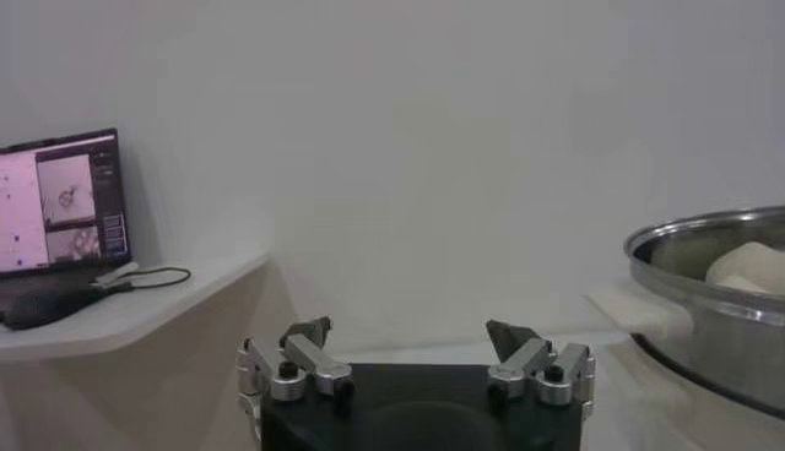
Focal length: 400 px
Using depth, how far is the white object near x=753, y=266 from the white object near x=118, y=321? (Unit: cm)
65.0 centimeters
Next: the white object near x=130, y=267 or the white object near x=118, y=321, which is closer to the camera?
the white object near x=118, y=321
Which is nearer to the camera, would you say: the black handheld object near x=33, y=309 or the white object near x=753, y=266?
the white object
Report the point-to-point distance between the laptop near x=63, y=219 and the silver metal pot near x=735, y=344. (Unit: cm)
97.7 centimeters
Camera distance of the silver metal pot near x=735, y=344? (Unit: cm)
25.5 centimeters
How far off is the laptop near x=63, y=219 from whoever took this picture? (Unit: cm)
74.8 centimeters
